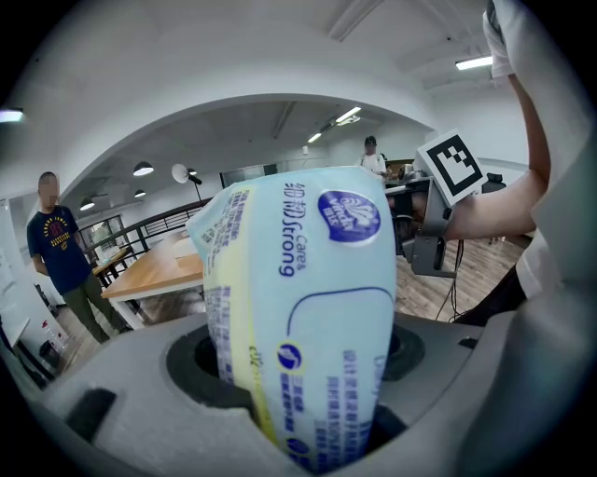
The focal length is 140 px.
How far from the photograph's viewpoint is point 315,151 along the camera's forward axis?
693.8cm

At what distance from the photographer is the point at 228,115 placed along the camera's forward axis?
3.450m

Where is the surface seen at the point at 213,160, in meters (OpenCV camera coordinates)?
(-4.017, -3.669, 5.533)

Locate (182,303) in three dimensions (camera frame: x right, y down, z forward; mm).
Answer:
(-1369, 772, 1289)

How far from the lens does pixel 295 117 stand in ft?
14.420

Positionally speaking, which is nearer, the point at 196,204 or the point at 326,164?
the point at 196,204

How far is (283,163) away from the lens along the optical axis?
6737 mm

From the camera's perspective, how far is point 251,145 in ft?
19.093

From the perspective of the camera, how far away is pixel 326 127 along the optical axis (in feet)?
13.726

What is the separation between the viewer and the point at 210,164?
5.570 metres

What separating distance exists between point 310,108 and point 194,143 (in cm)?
475.1

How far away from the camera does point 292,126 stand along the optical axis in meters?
5.075

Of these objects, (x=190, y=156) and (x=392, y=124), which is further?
(x=190, y=156)

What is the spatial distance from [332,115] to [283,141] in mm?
2752

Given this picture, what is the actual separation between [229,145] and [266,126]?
201.4 cm

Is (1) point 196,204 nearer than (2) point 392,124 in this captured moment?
Yes

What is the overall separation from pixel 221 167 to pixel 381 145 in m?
6.872
